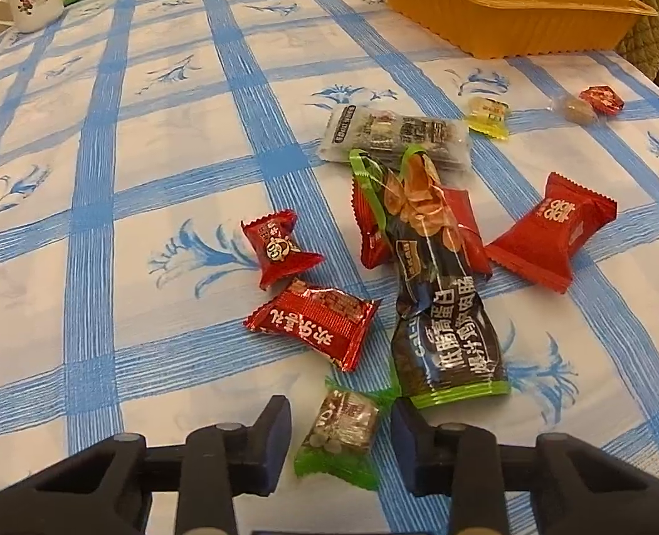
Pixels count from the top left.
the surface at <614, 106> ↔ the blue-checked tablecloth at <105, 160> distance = 38.6 centimeters
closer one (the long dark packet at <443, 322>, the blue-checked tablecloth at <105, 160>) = the long dark packet
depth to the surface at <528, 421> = 17.2 centimeters
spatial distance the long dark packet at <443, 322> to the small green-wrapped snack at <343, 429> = 5.9 centimeters
